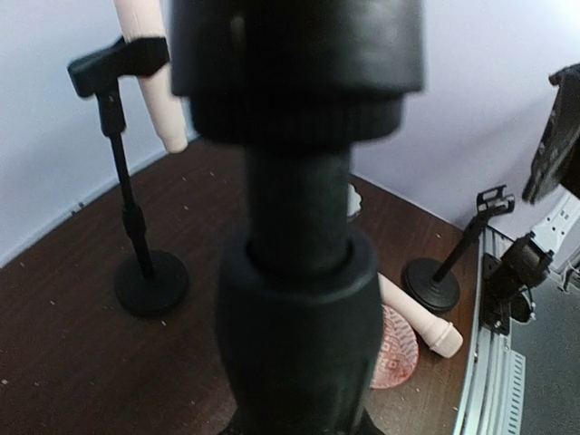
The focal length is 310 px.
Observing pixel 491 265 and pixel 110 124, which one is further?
pixel 491 265

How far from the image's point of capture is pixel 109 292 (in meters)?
0.370

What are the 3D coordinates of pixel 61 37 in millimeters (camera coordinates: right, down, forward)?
(-361, -287, 305)

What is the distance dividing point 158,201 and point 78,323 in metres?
0.264

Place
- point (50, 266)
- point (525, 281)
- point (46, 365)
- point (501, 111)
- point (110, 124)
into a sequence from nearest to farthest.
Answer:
point (110, 124) → point (46, 365) → point (50, 266) → point (525, 281) → point (501, 111)

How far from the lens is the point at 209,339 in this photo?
1.186 ft

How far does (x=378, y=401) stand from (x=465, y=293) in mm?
281

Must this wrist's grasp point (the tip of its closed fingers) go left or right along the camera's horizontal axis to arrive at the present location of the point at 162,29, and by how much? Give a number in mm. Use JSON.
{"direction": "left", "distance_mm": 106}

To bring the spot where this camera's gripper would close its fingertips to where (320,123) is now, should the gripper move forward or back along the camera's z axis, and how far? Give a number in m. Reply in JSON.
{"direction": "back", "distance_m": 0.062}

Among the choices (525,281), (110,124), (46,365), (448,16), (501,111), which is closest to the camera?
(110,124)

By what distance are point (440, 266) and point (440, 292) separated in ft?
0.146

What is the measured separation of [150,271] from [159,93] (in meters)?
0.240

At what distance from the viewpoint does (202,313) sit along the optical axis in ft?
1.267

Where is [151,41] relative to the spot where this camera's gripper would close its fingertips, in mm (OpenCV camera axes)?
(-111, -192, 90)

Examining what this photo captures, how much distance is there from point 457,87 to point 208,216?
0.557m

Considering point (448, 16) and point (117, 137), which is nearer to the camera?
point (117, 137)

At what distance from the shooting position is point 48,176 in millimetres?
401

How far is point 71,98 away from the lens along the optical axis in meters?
0.379

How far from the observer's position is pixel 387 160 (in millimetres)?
707

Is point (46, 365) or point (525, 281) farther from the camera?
point (525, 281)

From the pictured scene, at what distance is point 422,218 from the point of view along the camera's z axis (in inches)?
25.01

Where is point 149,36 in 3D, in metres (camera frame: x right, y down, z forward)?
(-0.112, -0.142, 0.180)

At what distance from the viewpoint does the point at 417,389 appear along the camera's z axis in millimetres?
357

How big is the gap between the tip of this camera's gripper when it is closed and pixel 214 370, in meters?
0.289

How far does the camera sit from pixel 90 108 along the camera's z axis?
424 millimetres

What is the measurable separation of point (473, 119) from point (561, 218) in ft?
0.947

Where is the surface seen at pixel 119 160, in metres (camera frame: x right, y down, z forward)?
(-0.166, -0.061, 0.246)
